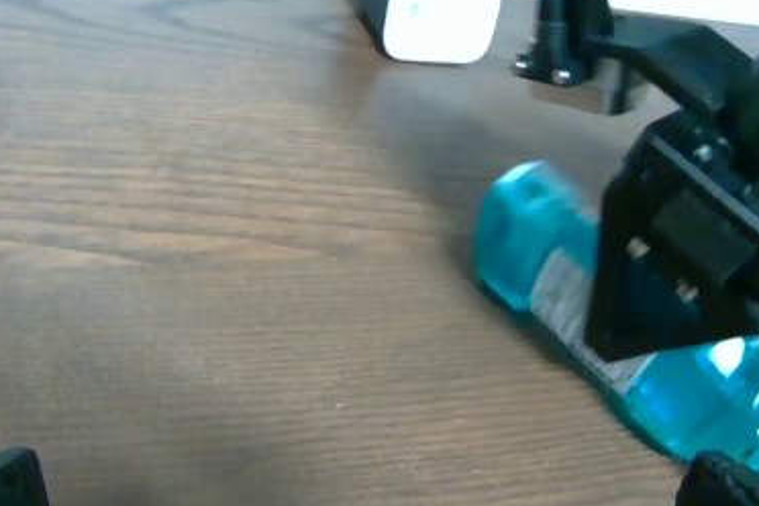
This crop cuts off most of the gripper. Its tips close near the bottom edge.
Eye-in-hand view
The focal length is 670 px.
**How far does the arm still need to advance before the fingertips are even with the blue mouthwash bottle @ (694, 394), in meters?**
0.134 meters

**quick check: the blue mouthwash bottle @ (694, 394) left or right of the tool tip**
right

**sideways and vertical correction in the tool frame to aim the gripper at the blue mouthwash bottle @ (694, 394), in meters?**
right: 0.130 meters; down: 0.088 meters

